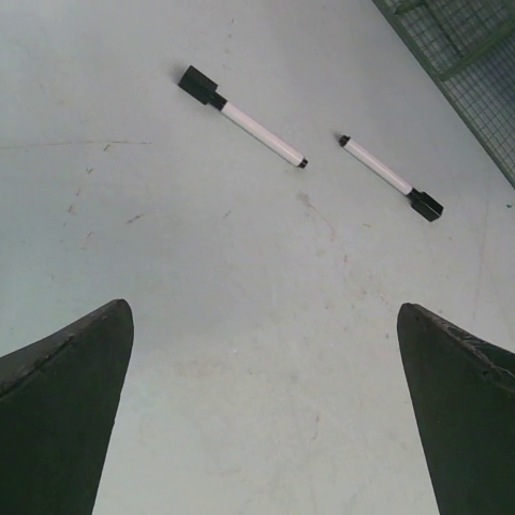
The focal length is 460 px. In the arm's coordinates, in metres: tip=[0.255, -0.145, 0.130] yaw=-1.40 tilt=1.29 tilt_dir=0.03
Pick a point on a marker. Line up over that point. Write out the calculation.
Marker: at (196, 85)
Where the gripper would land: (164, 365)
Error right in the image: about 0.002 m
Error up in the image: about 0.183 m
Image right, in the arm's axes = (cos(yaw), sin(yaw)) = (cos(-1.40), sin(-1.40)) = (0.170, -0.985)
Image up, in the arm's axes = (-sin(yaw), cos(yaw)) = (0.985, 0.170)
Move = error right * image right + error up * image up = 0.002 * (0.170, -0.985) + 0.183 * (0.985, 0.170) = (0.181, 0.029) m
Goal = tip + move = (0.255, -0.145) + (0.181, 0.029) = (0.436, -0.116) m
Length of the move = sqrt(0.181^2 + 0.029^2) = 0.183 m
Lined up before the move (within 0.02 m)? 0.183 >= 0.02, so no
